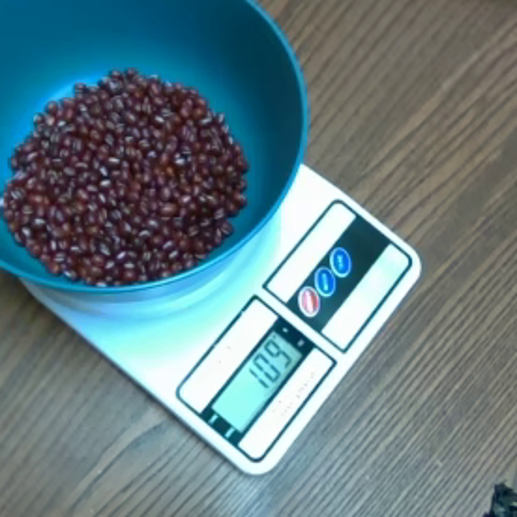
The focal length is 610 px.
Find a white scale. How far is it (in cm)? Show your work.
Position in the image: (242, 339)
Edge pixels: (141, 385), (316, 175)
Size in the image = √((316 − 141)² + (385 − 175)²) = 273 px
Physical size ≈ 15.0 cm
Depth = focal length × physical size / size in the image = 610 × 15.0 / 273 = 33.5 cm
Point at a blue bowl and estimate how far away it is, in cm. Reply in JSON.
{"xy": [60, 30], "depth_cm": 30.5}
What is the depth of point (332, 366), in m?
0.314
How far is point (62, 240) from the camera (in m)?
0.296
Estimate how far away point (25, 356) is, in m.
0.332
